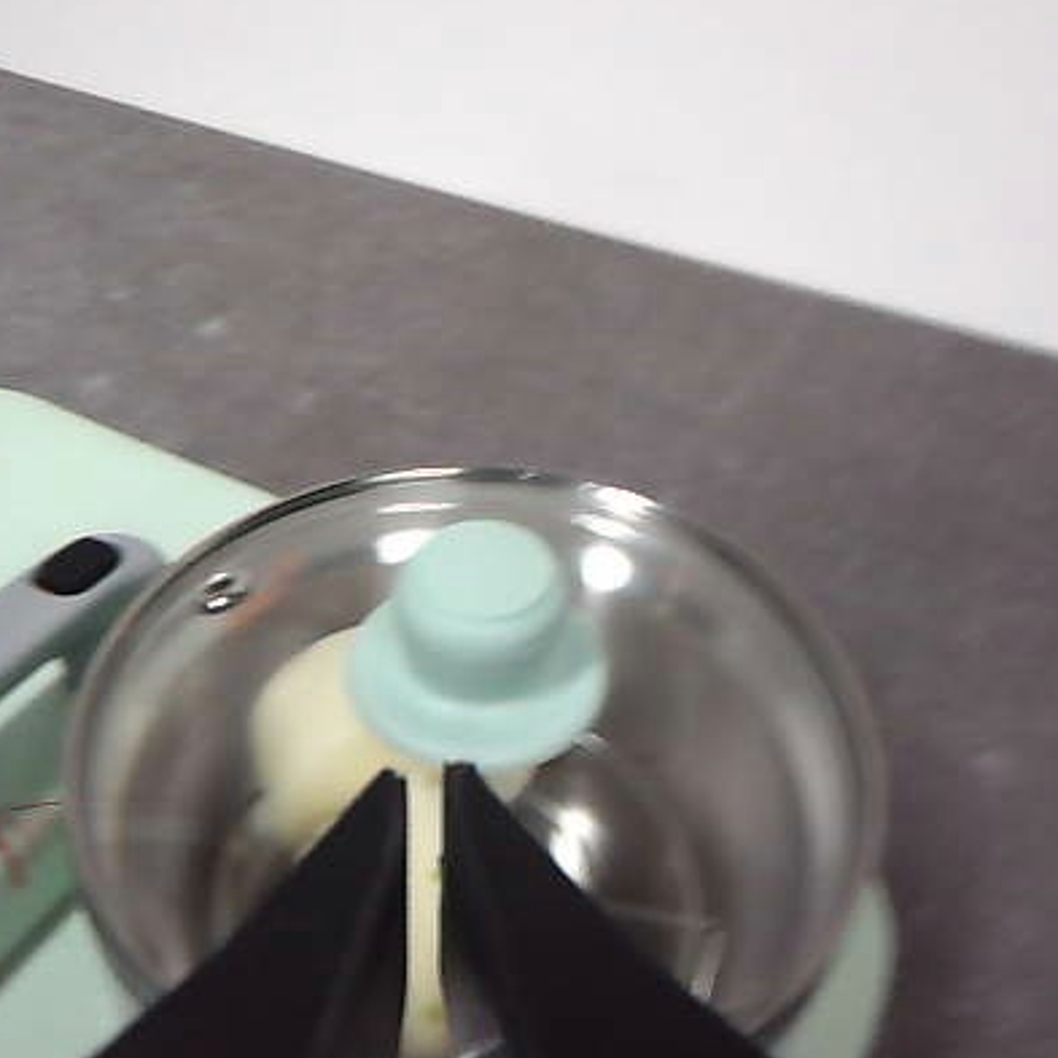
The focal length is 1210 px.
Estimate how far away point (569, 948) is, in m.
0.085
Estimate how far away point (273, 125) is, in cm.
78.9
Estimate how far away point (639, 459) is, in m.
0.541
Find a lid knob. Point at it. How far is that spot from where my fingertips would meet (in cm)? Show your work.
Where the fingertips would meet: pixel (429, 809), depth ≈ 12.3 cm
Lid knob: pixel (480, 668), depth ≈ 20.8 cm
Ahead = object depth - fingertip depth = 20.8 - 12.3 = 8.5 cm
Right of the fingertips ≈ 0.9 cm
Down from the fingertips ≈ -0.4 cm
Distance = √(ahead² + right² + down²) = √(8.5² + 0.9² + (-0.4)²) = 8.6 cm
